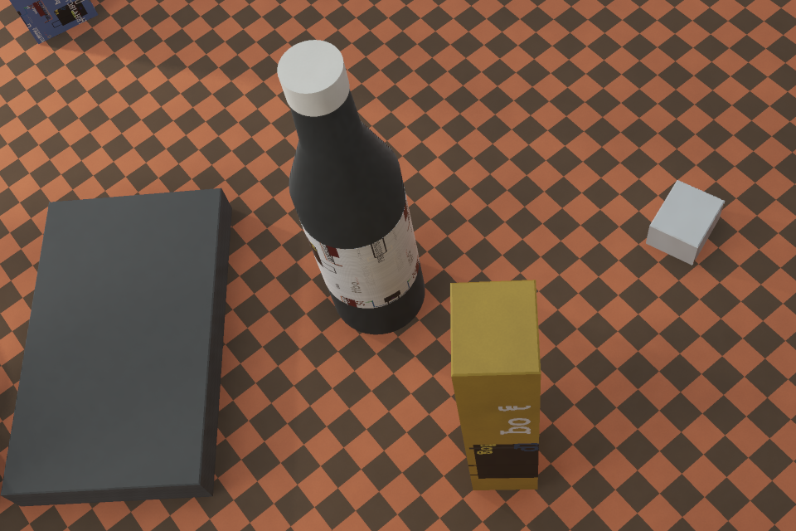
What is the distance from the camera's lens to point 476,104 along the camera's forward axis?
0.71 metres

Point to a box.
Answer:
(497, 381)

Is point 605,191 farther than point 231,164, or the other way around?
point 231,164

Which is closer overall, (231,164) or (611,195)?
(611,195)

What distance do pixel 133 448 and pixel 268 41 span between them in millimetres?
331

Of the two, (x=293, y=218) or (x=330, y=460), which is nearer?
(x=330, y=460)

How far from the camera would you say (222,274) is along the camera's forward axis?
652 mm

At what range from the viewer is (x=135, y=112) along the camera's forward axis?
2.422 ft

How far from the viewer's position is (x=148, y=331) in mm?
621

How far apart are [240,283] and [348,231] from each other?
0.17m

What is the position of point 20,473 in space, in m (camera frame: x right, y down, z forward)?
(-0.223, 0.123, 0.587)

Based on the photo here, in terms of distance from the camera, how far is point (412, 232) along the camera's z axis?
57.2 centimetres

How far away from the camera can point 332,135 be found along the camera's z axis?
46.5 centimetres

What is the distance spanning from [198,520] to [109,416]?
8.2 centimetres

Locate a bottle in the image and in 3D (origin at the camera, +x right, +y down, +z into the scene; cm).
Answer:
(349, 196), at (-2.4, -3.5, 49.7)

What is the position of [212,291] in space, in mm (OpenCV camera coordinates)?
(-117, 17, 628)

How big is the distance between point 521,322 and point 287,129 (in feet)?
1.13

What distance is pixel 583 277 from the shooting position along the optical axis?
0.63 meters

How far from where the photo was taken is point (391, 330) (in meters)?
0.63
